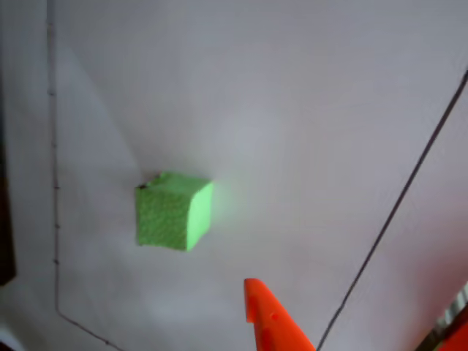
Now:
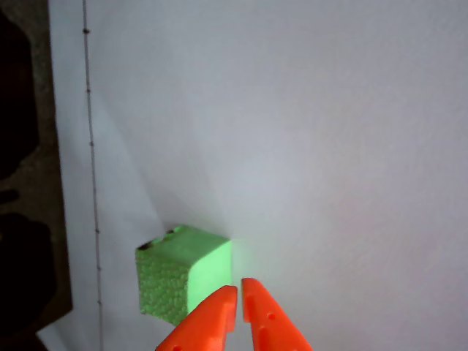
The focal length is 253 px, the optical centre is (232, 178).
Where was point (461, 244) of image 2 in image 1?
[374, 164]
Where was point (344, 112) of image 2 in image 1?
[309, 76]
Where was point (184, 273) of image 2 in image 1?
[186, 203]
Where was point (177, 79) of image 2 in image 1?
[165, 34]
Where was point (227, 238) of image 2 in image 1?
[210, 179]
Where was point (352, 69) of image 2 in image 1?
[317, 45]
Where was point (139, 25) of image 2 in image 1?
out of view
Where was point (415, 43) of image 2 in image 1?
[358, 32]
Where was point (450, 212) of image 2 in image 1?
[369, 144]
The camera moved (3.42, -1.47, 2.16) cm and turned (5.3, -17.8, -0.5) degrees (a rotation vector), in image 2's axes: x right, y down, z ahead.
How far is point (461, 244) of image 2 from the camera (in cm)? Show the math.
Same point in image 1: (374, 164)
Lens distortion: small
Corrected for the turn = (374, 164) rotated by (-5.3, 17.8, 0.5) degrees = (504, 189)
Shift in y = 189 - 244 = -55 px
Pixels from centre = 189 - 178 = 11 px
Depth = (focal length * move down - pixels from centre * move ahead) / shift = (253 * (-1.47) - 11 * 2.16) / (-55) = (-371.91 - 23.76) / (-55) = -395.67 / (-55) = 7.2 cm
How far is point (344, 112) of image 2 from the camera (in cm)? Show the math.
Same point in image 1: (309, 76)
Lens distortion: small
Corrected for the turn = (309, 76) rotated by (-5.3, 17.8, 0.5) degrees = (403, 90)
Shift in x = 403 - 344 = 59 px
Pixels from centre = 403 - 232 = 171 px
Depth = (focal length * move right - pixels from centre * move ahead) / shift = (253 * 3.42 - 171 * 2.16) / 59 = (865.26 - 369.36) / 59 = 495.9 / 59 = 8.4 cm
